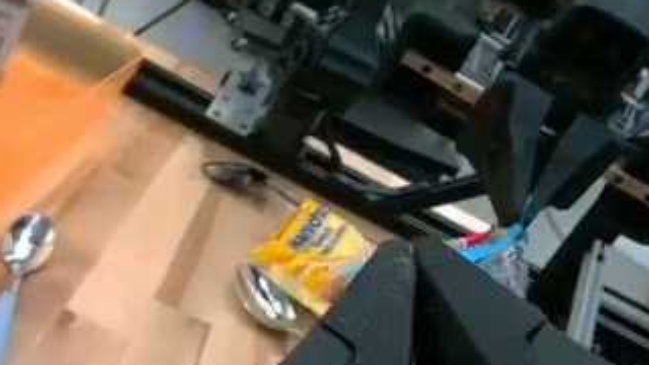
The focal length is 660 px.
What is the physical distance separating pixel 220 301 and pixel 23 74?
0.31m

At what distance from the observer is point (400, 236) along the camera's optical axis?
2.436 ft

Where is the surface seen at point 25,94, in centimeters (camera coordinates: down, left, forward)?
(-7.8, 26.4, 58.6)

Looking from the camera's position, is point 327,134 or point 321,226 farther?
point 327,134

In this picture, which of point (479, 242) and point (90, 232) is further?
point (90, 232)

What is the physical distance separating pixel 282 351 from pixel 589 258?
1.368 feet

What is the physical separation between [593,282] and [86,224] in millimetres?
531

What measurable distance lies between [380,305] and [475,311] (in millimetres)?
11

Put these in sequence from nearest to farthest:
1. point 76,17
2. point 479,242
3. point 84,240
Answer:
point 479,242 → point 84,240 → point 76,17

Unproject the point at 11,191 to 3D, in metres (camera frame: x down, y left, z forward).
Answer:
(0.006, 0.214, 0.458)

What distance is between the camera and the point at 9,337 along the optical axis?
1.197 feet

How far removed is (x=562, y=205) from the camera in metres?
0.34

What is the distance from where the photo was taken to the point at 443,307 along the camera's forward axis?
0.267 feet

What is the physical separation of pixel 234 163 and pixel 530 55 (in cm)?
38.0

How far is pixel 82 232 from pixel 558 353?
44.8 centimetres

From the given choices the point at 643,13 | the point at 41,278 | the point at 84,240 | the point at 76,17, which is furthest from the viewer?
the point at 76,17

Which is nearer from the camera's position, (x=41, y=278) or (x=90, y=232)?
(x=41, y=278)

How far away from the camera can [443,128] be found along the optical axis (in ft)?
1.26

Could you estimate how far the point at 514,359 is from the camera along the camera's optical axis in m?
0.07

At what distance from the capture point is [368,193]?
732 millimetres

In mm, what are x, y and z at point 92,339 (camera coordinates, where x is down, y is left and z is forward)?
(92, 135, 394)

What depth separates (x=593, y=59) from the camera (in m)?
0.34

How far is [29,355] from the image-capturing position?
36.3 cm
